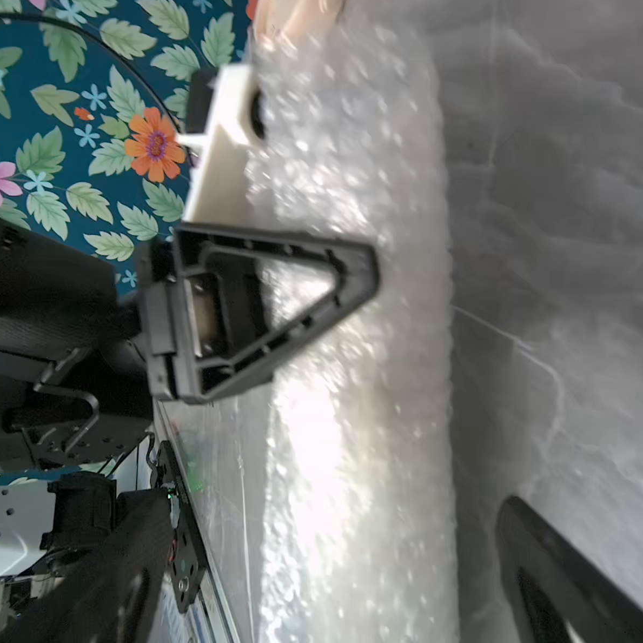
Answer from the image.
1. Would a 0.048 m advance of the TCP along its approach vector fall short of the bubble wrap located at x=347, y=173?
yes
2. Which horizontal and vertical shift centers the end effector on the bubble wrap, in m?
0.008 to the right, then 0.072 up
